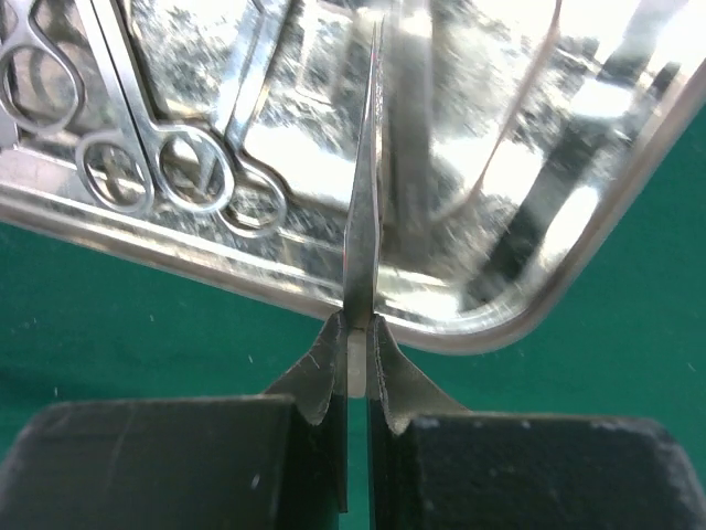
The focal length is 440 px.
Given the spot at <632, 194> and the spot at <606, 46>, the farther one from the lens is the spot at <632, 194>.
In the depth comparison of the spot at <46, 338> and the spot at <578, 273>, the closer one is the spot at <578, 273>.
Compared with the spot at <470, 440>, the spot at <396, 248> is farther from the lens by 12 centimetres.
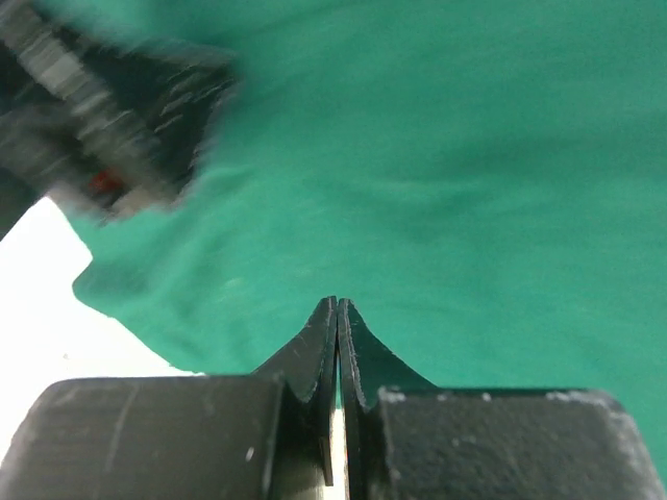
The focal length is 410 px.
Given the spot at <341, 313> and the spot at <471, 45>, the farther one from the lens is the spot at <471, 45>.
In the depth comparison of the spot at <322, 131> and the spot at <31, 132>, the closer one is the spot at <31, 132>.
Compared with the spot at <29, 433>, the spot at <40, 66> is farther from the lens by 9 centimetres.
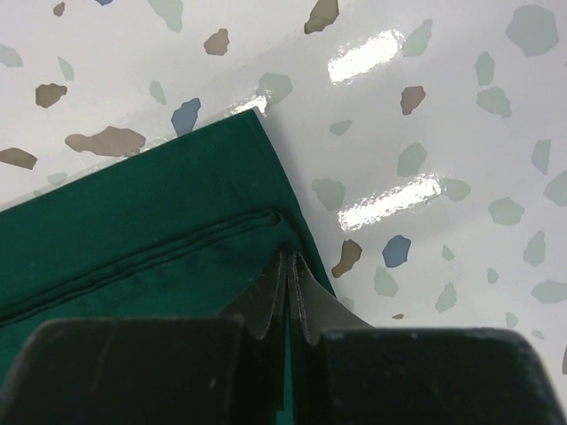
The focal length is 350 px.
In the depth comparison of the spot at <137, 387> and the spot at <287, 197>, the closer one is the spot at <137, 387>.
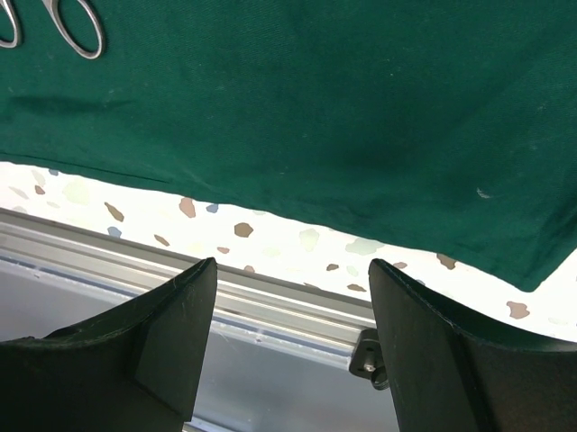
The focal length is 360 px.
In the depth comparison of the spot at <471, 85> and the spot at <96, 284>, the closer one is the spot at <471, 85>.
